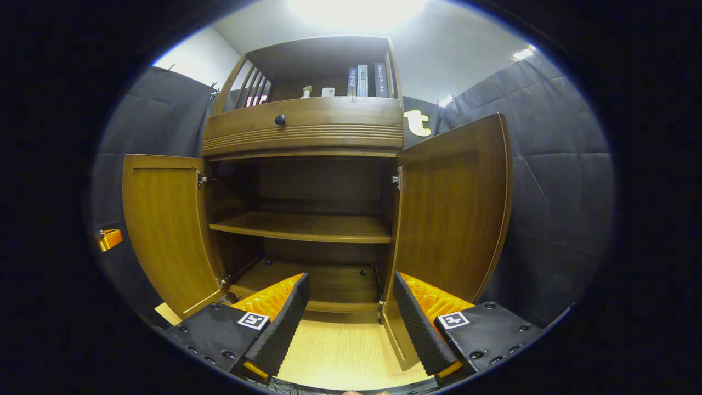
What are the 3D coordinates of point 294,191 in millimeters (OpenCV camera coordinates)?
(-257, -51, 749)

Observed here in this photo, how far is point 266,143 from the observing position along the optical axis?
36.0 centimetres

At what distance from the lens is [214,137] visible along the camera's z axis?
1.146 ft

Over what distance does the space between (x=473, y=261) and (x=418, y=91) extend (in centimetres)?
155.5

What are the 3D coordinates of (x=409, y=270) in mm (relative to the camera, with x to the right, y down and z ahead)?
(108, 147, 295)

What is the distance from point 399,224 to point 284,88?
93.3 centimetres

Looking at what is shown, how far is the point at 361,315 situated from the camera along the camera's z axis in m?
0.529

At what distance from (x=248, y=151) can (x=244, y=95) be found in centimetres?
44.1

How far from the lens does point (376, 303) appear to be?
1.651ft

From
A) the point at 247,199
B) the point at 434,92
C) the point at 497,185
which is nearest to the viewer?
the point at 497,185

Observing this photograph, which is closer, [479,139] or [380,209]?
[479,139]

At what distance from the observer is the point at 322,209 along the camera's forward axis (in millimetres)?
769

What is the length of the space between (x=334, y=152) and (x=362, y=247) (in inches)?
23.07

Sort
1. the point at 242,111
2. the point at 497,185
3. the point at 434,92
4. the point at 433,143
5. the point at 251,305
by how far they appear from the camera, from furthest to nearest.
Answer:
the point at 434,92, the point at 242,111, the point at 433,143, the point at 497,185, the point at 251,305

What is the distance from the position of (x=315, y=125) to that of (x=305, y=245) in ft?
2.076

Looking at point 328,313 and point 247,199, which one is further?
point 247,199

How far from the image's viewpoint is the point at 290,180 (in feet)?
2.432

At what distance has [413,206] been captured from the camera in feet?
0.991

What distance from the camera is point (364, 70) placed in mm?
461

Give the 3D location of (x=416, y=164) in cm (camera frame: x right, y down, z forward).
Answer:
(11.1, -7.3, 28.3)

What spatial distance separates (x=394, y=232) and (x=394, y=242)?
1.04 inches

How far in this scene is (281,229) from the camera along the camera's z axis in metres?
0.455
